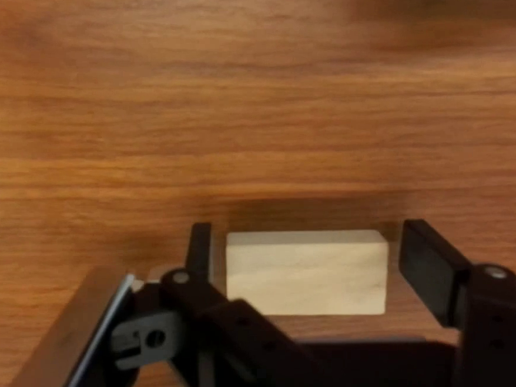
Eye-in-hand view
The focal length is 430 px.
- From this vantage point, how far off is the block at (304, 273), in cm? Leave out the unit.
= 16.0
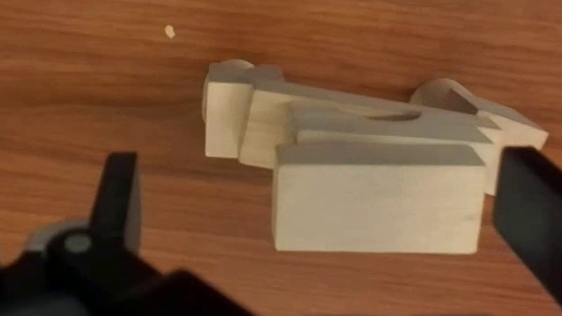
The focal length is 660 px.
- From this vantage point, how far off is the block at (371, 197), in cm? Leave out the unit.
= 18.8
